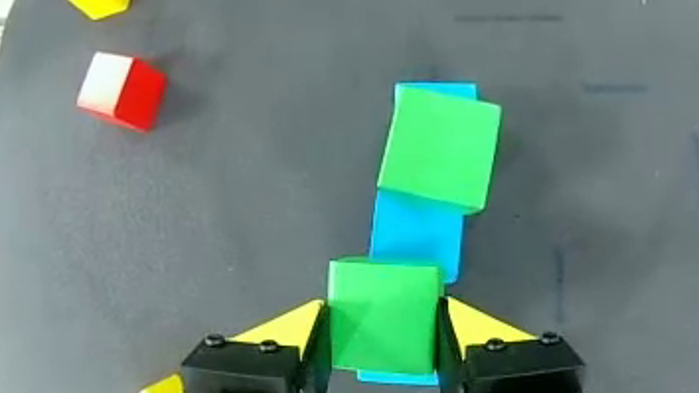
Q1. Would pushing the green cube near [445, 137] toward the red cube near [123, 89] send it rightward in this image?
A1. no

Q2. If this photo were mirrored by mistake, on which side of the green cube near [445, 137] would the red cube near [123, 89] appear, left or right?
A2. right

